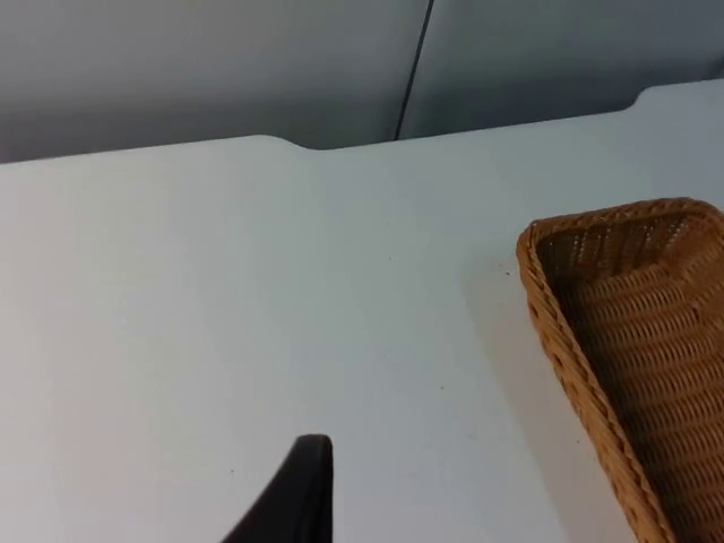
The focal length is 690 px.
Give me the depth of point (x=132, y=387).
509 mm
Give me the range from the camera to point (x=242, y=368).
529 mm
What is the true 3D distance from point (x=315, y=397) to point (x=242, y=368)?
60 mm
